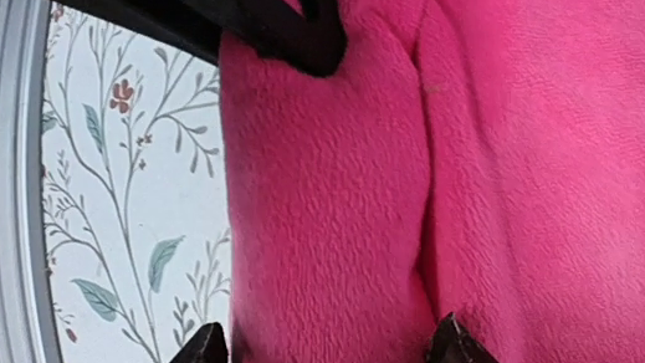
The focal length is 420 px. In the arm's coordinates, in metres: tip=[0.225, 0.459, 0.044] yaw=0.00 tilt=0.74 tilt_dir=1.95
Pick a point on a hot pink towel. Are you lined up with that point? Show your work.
Hot pink towel: pixel (502, 164)
Spot straight below the gripper: (329, 341)
Offset right in the picture ≈ 0.044 m
Offset up in the picture ≈ 0.043 m
Picture right, in the arm's axes = (cos(yaw), sin(yaw)) = (cos(0.00), sin(0.00)) = (1.000, 0.000)
Picture up, in the arm's axes = (-sin(yaw), cos(yaw)) = (0.000, 1.000)
Move = offset right × picture right + offset up × picture up = 0.044 × (1.000, 0.000) + 0.043 × (0.000, 1.000) = (0.044, 0.043) m
Goal = tip + move = (0.225, 0.459) + (0.044, 0.043) = (0.269, 0.502) m
Length of the move = √(0.044² + 0.043²) = 0.062 m
Lined up (within 0.02 m)? 0.062 ≥ 0.02, so no
